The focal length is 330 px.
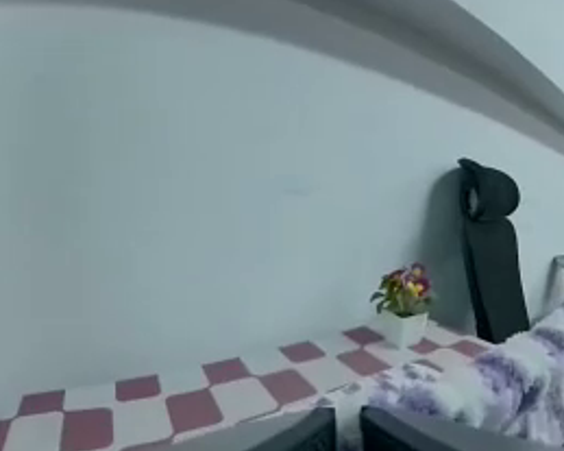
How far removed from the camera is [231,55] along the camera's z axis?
55.1cm

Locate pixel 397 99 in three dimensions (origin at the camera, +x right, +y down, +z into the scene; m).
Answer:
(0.267, -0.307, 0.728)

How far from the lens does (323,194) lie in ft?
2.162

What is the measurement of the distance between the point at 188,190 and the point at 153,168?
6.5 cm

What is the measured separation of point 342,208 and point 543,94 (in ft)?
3.301

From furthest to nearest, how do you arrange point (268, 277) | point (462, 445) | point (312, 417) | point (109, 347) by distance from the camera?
1. point (268, 277)
2. point (109, 347)
3. point (312, 417)
4. point (462, 445)

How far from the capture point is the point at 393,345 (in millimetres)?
569

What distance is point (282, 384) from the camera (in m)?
0.459

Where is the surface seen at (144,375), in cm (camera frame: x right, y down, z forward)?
(-24.0, 25.0, 52.0)

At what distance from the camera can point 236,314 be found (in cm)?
59.4

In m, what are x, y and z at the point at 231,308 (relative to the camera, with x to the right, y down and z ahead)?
(-0.093, 0.149, 0.590)

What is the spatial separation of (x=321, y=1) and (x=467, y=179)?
1.978ft

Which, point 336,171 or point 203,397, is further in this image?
point 336,171

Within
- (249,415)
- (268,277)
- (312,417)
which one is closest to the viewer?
(312,417)

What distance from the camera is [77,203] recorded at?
470mm

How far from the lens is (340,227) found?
68.6 centimetres

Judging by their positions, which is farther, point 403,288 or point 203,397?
point 403,288

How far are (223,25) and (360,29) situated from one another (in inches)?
12.35

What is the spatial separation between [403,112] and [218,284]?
0.579m

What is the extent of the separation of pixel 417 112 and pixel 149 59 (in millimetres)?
612

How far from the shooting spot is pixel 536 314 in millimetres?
1272

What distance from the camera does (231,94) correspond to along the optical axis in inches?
22.02

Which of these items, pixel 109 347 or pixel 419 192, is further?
pixel 419 192
